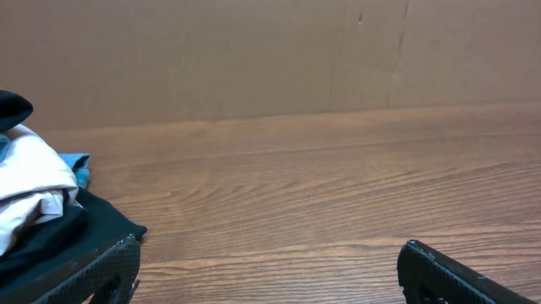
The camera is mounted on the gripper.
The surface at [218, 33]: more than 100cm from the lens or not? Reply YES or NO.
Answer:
NO
